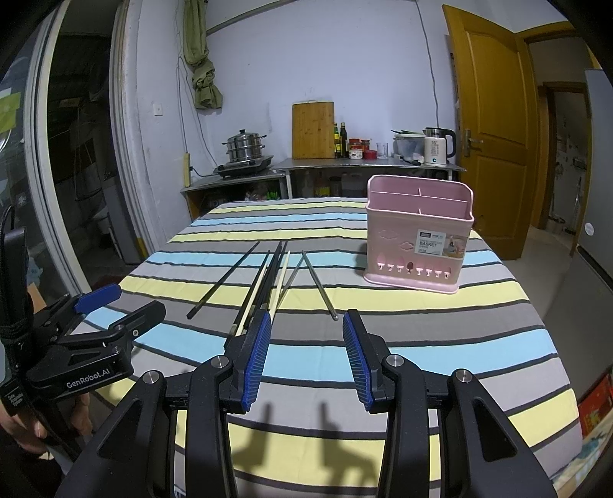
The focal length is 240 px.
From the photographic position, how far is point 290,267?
0.39 metres

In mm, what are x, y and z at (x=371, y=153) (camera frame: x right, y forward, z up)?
(466, 1484, 715)

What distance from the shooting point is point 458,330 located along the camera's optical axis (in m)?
0.23

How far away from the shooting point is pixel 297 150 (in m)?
1.63

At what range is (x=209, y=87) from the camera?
4.570 ft

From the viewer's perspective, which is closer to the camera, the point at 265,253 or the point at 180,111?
the point at 265,253

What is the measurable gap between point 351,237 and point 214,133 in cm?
176.6

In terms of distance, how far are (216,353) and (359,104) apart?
1784 millimetres

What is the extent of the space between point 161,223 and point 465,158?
199.5cm

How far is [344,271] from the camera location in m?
0.36

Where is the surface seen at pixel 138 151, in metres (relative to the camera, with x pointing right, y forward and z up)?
(-0.978, 1.033, 0.618)

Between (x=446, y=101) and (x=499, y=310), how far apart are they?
1.84 metres

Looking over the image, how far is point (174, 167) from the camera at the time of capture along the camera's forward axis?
4.306 feet

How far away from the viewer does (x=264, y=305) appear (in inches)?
12.02

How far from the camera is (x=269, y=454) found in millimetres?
140

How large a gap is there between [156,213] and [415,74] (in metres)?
2.07

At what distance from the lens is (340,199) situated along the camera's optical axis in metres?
0.71

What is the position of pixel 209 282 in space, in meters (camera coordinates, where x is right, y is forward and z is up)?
(-0.161, 0.376, -0.043)

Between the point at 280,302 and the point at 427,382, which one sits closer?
the point at 427,382

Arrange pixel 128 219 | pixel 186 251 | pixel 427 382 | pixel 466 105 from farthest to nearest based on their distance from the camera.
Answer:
pixel 128 219 > pixel 466 105 > pixel 186 251 > pixel 427 382

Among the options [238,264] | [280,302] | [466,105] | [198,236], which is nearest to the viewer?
[280,302]

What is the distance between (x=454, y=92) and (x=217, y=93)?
1.87 metres

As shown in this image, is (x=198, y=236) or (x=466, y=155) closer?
(x=198, y=236)
